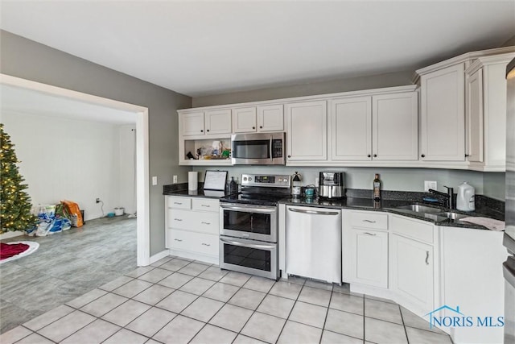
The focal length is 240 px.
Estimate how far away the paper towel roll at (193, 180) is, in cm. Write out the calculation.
Endpoints: (193, 171), (192, 191)
Physical size ~ 32.3 cm
Size in the image = sqrt((193 - 192)**2 + (191 - 171)**2) = 20 px
Distance from the camera = focal length * physical size / size in the image = 240 * 32.3 / 20 = 387.6 cm
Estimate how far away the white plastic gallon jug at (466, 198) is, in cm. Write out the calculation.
Endpoints: (465, 181), (465, 211)
Physical size ~ 26.9 cm
Size in the image = 211 - 181 = 30 px
Distance from the camera = focal length * physical size / size in the image = 240 * 26.9 / 30 = 215.2 cm
